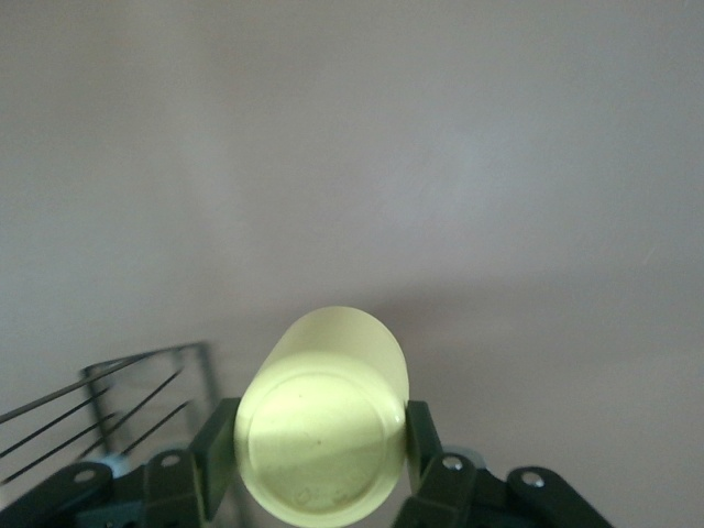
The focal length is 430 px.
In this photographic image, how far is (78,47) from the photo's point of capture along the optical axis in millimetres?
404

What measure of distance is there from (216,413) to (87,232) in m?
0.360

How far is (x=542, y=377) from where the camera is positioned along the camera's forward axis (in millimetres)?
366

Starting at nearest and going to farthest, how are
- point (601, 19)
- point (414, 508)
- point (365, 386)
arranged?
point (414, 508) < point (365, 386) < point (601, 19)

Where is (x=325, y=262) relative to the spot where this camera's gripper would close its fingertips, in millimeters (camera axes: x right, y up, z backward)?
(-16, 63, -222)

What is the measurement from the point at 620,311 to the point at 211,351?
1.203 ft

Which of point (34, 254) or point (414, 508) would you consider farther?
point (34, 254)

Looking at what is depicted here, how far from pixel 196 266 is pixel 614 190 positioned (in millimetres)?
374

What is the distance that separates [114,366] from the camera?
42.2 centimetres

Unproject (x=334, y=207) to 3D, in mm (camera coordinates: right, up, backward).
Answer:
(-18, 52, -381)

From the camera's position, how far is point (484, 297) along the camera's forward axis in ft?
1.208

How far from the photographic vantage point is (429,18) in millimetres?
358

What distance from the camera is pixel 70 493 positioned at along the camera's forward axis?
0.326 ft

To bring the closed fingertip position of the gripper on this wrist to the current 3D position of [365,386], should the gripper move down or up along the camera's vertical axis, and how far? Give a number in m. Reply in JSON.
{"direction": "up", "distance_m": 0.023}

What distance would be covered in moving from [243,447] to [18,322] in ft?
1.426

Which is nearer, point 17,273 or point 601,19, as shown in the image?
point 601,19

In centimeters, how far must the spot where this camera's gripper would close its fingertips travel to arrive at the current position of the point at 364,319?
4.8

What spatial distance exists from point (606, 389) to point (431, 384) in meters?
0.147

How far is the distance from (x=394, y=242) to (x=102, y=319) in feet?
0.981

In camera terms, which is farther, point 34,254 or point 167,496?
point 34,254

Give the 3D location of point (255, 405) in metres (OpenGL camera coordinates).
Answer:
(-0.031, -0.044, -0.132)

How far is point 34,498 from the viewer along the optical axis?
0.099m

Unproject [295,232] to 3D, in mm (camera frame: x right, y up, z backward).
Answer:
(-54, 30, -388)

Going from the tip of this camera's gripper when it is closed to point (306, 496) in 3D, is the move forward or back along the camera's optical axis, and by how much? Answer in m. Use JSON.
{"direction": "back", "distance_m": 0.031}

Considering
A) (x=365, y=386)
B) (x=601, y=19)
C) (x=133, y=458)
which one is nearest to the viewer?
(x=365, y=386)

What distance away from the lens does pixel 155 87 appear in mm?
397

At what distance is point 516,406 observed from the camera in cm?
37.1
